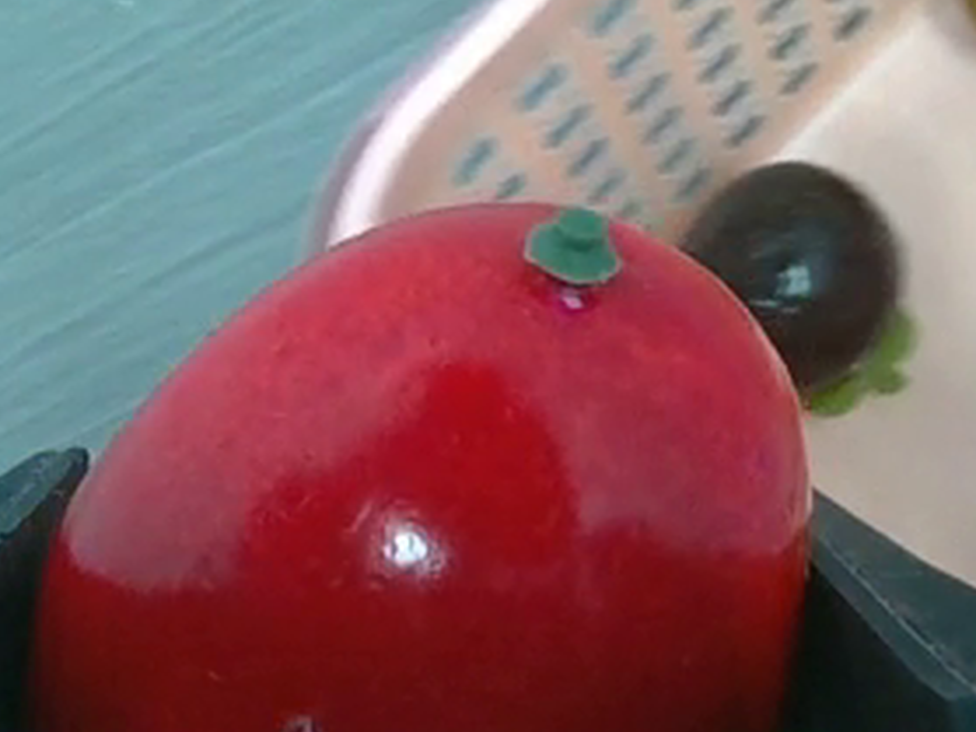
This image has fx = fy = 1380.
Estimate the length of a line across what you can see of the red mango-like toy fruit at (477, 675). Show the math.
Physical size ≈ 6.1 cm
Endpoints: (36, 675), (781, 675)
Size in pixels = 781 - 36 = 745 px
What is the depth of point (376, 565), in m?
0.10
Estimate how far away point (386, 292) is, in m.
0.11
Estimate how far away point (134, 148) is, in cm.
49.0
